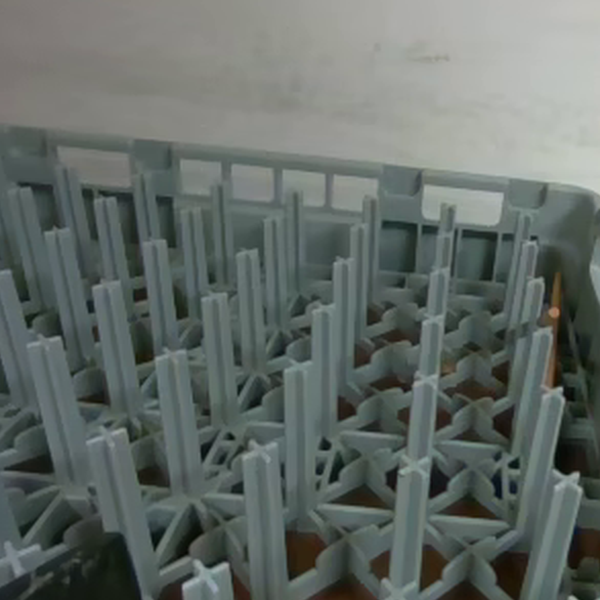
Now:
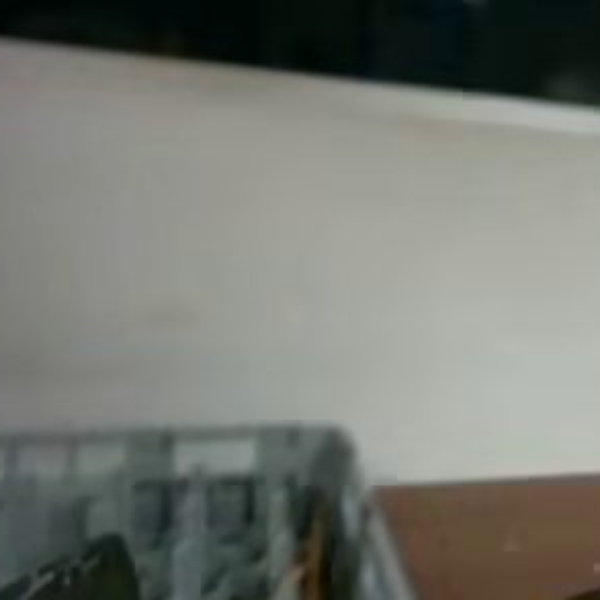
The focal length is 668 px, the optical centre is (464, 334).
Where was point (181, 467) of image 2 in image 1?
[427, 212]
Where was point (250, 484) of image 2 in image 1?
[493, 239]
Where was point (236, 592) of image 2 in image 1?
[474, 337]
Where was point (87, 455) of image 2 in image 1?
[343, 186]
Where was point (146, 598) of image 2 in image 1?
[388, 327]
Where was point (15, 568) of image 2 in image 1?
[285, 280]
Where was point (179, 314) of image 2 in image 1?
[435, 53]
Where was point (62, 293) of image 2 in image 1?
[325, 21]
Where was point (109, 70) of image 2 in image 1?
out of view
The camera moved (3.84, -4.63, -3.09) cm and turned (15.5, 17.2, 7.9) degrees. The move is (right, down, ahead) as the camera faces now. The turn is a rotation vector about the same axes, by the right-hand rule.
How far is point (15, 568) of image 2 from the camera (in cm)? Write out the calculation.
In image 1: (285, 280)
Lens distortion: too large to triangulate
Estimated depth: about 43.8 cm
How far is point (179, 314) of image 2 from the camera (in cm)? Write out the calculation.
In image 1: (435, 53)
Lens distortion: small
Corrected for the turn = (435, 53) rotated by (-15.5, -17.2, -7.9) degrees = (208, 258)
Parallax in y = 258 - 314 = -56 px
Pixels from centre = 258 - 334 = -76 px
Depth = (focal length * move down - pixels from centre * move ahead) / parallax = (668 * (-4.63) - (-76) * (-3.09)) / (-56) = (-3092.84 - 234.84) / (-56) = -3327.68 / (-56) = 59.4 cm
